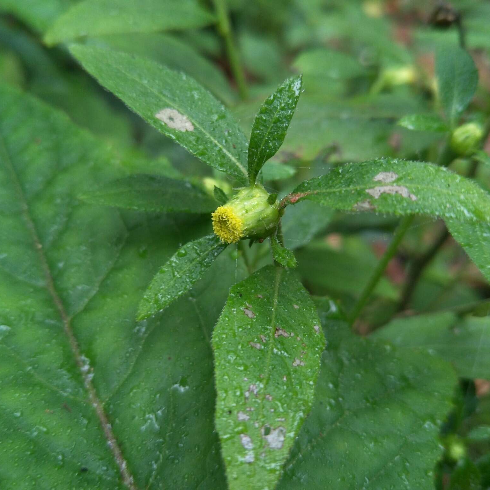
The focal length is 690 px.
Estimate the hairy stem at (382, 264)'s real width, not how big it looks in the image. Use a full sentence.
A gripper closing on the hairy stem at (382, 264) needs an opening of about 0.2 cm.
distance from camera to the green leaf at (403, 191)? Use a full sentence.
The z-distance from the camera to the green leaf at (403, 191) is 9.1 cm.
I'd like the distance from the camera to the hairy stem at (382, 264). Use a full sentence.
The z-distance from the camera to the hairy stem at (382, 264) is 13.2 cm.
